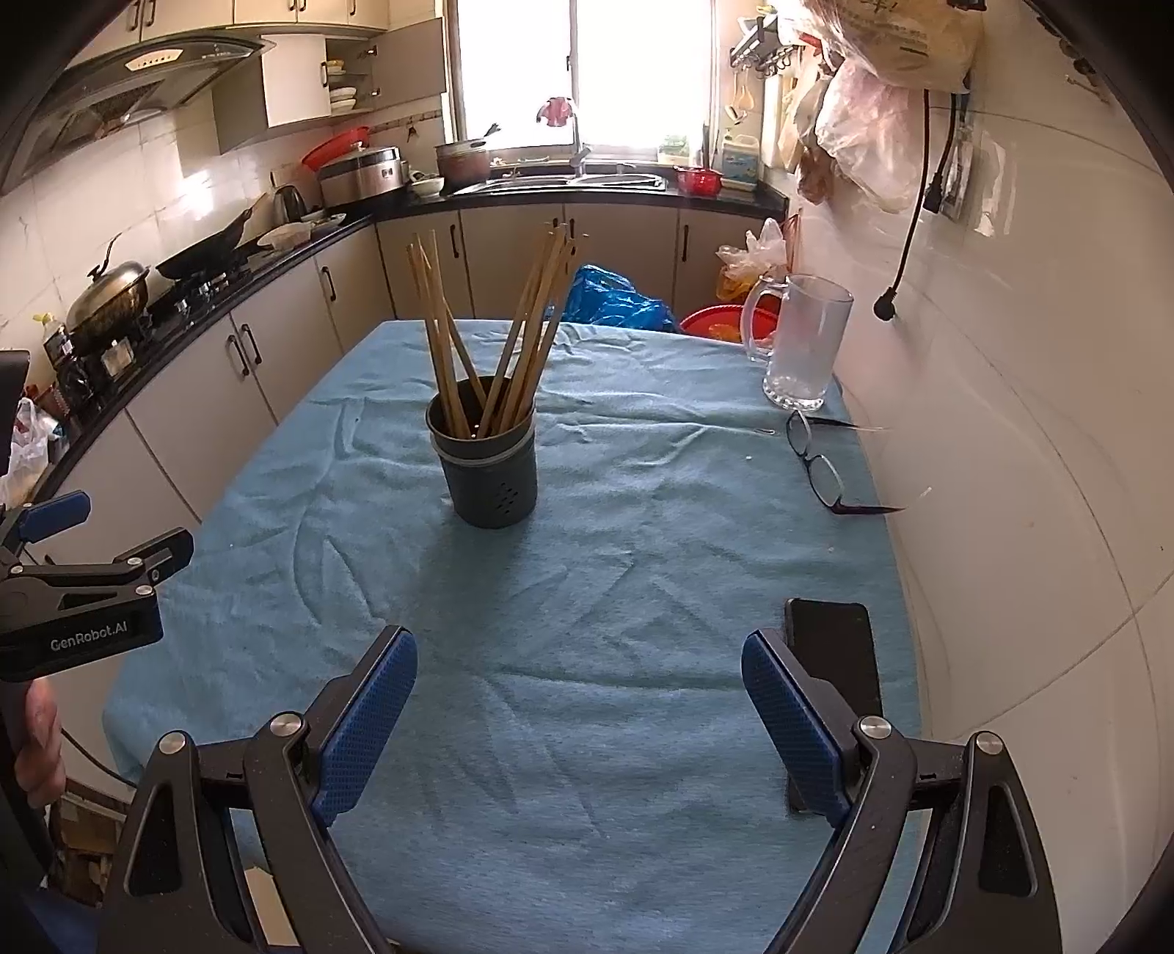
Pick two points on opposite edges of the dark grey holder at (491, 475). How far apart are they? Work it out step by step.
Physical size ≈ 7.1 cm
Edges: (441, 463), (535, 458)
Size in pixels = sqrt((535 - 441)^2 + (463 - 458)^2) = 94 px
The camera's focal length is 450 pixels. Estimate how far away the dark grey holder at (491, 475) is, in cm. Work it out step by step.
Depth = focal length * physical size / size in pixels = 450 * 7.1 / 94 = 34.0 cm
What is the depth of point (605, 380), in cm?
51.6
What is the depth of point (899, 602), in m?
0.309
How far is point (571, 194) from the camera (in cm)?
117.1
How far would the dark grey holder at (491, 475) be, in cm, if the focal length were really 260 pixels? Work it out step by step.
Depth = focal length * physical size / size in pixels = 260 * 7.1 / 94 = 19.6 cm
